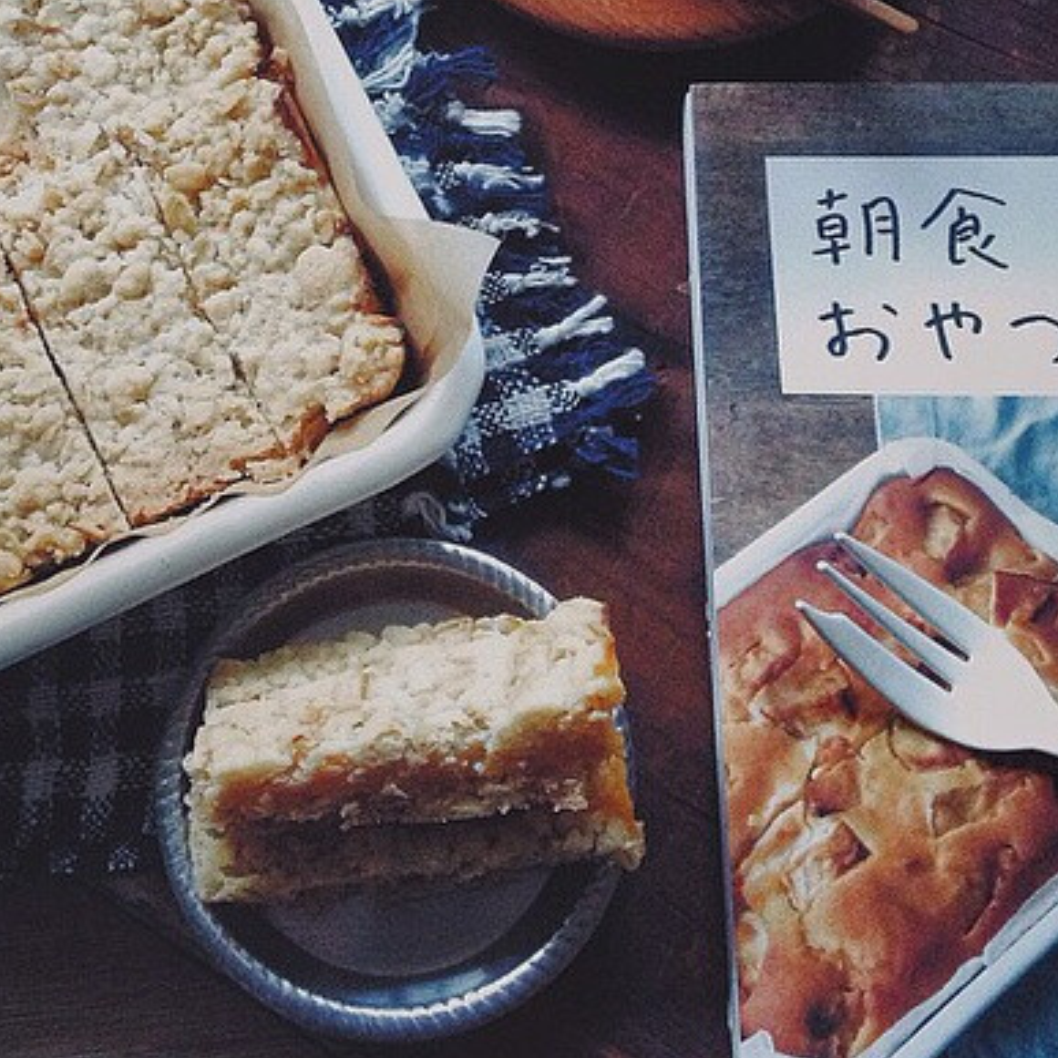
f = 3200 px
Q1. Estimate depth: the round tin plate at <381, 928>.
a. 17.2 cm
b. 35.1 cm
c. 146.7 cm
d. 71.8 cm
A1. d

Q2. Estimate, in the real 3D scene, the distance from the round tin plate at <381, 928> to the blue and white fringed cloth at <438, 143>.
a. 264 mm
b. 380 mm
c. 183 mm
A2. c

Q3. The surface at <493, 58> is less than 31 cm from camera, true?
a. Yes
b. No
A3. b

